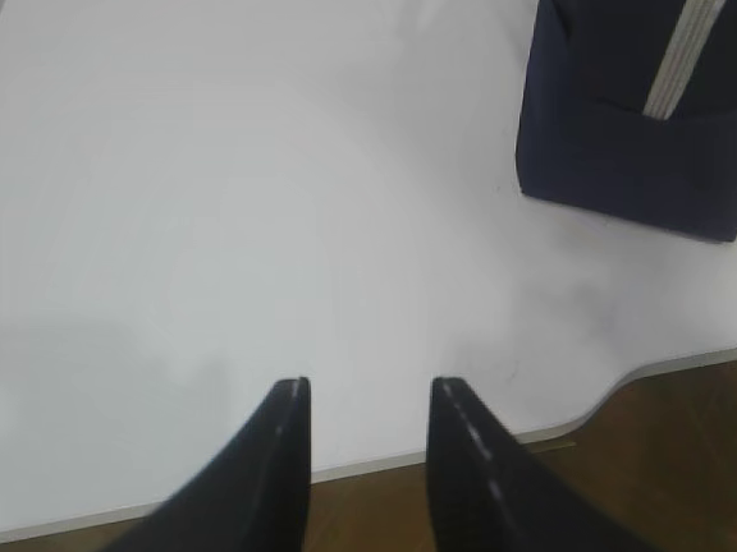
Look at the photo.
### Compute the depth of the point at <581, 36> in camera coordinates. A rough figure will do.
35 cm

### Who is nearer to the camera, the point at <253, 450> or the point at <265, 268>?
the point at <253, 450>

### Let me know the depth of the point at <271, 295>. A rough figure will do.
43 cm

### Range to the point at <155, 339>? A rough figure will do.
41 cm

